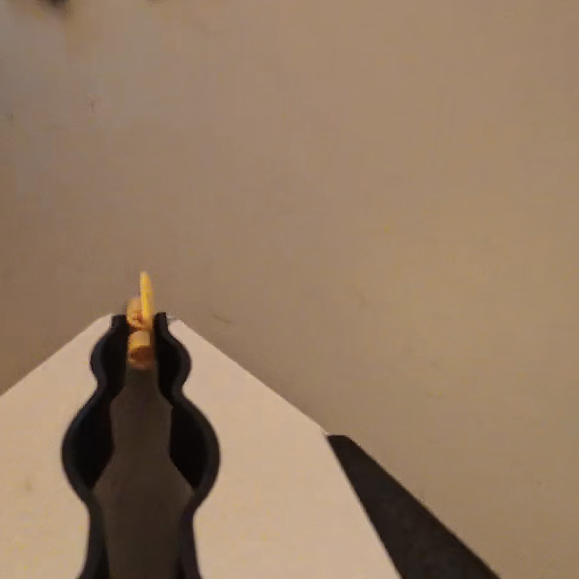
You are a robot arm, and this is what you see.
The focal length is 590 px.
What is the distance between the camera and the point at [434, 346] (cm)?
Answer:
Approx. 17.1 cm
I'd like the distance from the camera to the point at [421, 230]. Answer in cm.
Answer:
Approx. 18.3 cm
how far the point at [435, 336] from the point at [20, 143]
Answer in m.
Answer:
Approx. 0.132 m
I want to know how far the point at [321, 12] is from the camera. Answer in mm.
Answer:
Approx. 206 mm
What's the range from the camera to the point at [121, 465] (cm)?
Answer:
Approx. 14.3 cm
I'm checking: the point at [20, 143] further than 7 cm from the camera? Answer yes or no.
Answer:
Yes
